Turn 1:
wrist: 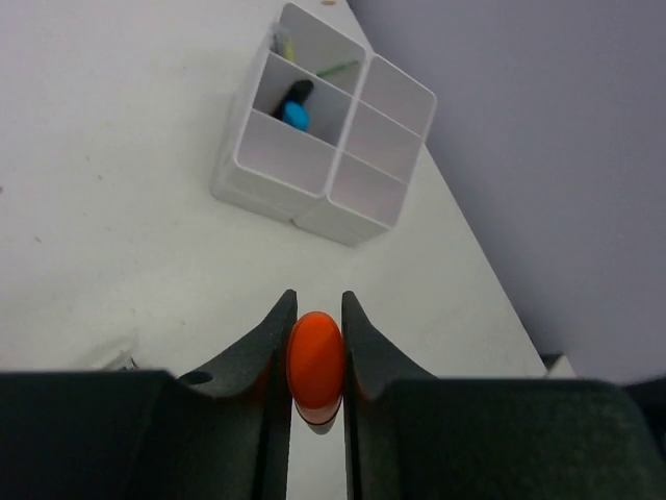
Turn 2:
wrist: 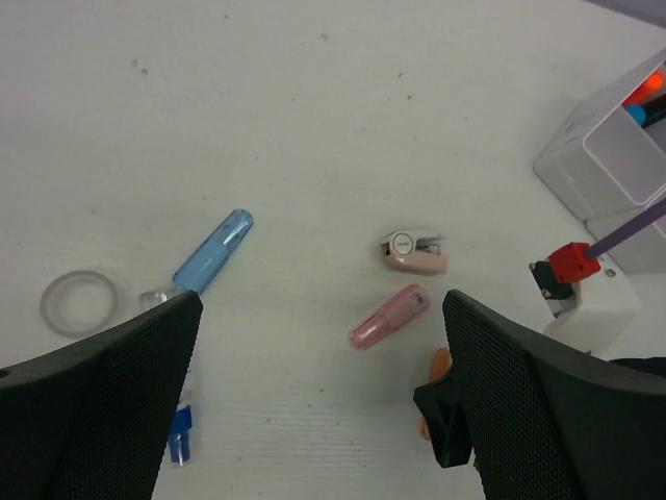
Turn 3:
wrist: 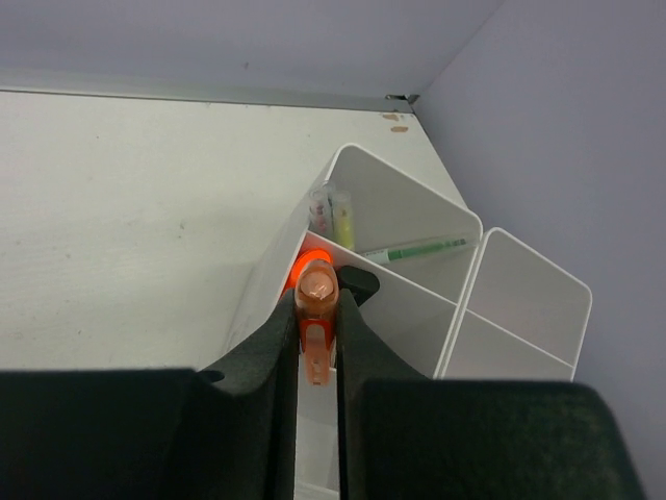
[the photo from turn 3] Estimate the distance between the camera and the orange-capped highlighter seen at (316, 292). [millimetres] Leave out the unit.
126
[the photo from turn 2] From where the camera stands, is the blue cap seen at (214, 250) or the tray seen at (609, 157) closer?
blue cap
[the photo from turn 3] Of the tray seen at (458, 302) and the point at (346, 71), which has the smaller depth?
tray seen at (458, 302)
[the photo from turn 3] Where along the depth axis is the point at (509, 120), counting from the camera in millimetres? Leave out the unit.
478
